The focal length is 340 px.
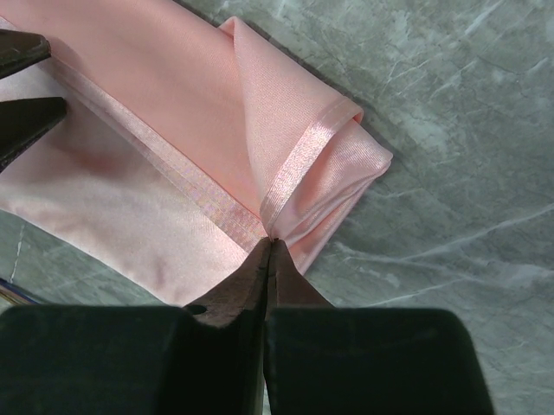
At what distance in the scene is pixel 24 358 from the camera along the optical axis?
0.031 metres

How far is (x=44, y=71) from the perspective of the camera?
6.73 inches

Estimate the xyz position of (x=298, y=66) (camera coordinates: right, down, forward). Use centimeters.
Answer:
(0.6, -5.4, 13.1)

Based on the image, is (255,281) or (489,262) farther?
(489,262)

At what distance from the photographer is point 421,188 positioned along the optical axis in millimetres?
144

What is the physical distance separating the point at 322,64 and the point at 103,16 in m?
0.099

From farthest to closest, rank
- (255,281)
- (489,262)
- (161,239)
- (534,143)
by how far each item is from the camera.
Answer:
1. (161,239)
2. (489,262)
3. (534,143)
4. (255,281)

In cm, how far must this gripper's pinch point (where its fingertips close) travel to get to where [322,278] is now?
4.9

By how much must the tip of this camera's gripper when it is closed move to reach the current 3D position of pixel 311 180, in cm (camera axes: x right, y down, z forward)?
(1.6, -2.8, -1.6)

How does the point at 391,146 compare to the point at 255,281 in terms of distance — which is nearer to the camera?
the point at 255,281

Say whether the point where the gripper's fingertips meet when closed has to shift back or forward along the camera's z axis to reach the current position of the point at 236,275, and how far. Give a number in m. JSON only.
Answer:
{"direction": "back", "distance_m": 0.049}

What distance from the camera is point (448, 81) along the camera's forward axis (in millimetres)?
122

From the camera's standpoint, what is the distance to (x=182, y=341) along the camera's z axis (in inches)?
1.41

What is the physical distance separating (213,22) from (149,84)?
0.041 metres

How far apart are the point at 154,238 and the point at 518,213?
7.37 inches

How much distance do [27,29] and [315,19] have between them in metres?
0.139

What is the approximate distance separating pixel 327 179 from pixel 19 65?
13.8 cm

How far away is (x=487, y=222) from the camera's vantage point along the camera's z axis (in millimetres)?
142

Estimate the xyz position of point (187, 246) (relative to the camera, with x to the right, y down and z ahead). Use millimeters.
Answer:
(-57, 24, 201)

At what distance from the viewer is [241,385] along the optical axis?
0.062 m

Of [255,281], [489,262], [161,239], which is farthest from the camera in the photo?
[161,239]

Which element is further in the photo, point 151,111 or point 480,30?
point 151,111

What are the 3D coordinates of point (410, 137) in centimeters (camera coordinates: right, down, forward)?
(5.1, -2.7, 13.5)

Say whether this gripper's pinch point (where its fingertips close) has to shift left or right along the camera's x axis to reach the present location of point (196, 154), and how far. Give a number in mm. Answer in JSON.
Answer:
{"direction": "left", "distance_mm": 36}

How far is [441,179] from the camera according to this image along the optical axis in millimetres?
140

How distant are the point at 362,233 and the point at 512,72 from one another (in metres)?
0.086

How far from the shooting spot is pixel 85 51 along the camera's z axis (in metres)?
0.156
